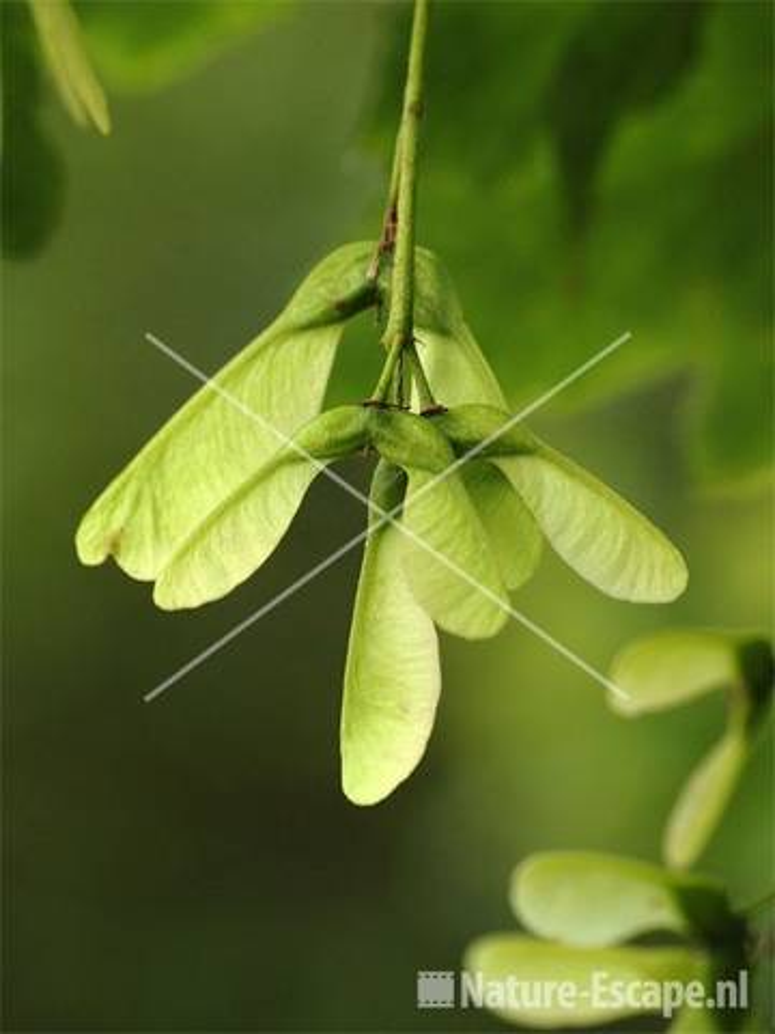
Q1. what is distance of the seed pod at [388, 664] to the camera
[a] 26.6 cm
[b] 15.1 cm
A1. a

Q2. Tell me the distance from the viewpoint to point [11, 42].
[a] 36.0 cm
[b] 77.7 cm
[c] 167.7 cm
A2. a

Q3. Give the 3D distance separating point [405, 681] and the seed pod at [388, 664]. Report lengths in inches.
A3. 0.1 in.

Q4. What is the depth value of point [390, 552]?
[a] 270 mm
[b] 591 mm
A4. a

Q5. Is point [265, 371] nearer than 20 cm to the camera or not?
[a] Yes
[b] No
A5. b

